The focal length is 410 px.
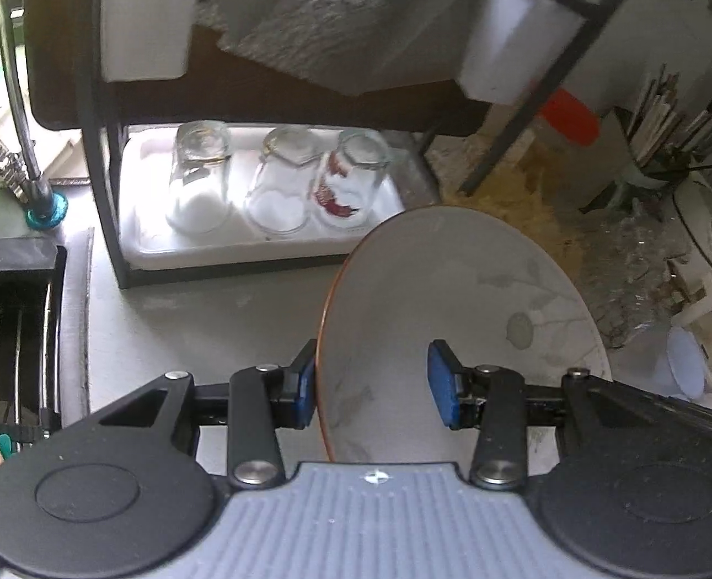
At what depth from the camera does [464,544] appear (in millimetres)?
47

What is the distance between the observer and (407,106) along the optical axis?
341mm

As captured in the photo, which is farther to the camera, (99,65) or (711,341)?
(711,341)

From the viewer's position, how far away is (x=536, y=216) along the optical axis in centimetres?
34.0

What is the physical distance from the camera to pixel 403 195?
0.426 m

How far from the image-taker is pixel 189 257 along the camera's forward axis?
12.45 inches

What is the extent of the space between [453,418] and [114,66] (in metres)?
0.203

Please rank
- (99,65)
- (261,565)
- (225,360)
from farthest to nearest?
(225,360)
(99,65)
(261,565)

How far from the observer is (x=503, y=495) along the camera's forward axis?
5.6cm

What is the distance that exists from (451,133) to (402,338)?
10.96 inches

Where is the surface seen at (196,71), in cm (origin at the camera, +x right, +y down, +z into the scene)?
(-11.1, -14.5, 23.9)

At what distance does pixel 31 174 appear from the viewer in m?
0.254

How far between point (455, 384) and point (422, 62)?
0.679 feet

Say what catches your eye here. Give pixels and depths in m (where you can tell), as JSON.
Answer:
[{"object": "faucet", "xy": [10, 72]}, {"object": "black-framed dish rack", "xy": [103, 139]}, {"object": "white bowl", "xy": [467, 304], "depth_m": 0.210}]

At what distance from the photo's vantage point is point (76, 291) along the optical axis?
0.940 ft

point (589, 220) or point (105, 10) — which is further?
point (589, 220)

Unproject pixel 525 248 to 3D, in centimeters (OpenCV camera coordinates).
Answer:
(9.3, -2.2, 21.4)

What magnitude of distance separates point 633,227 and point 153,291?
1.632 ft
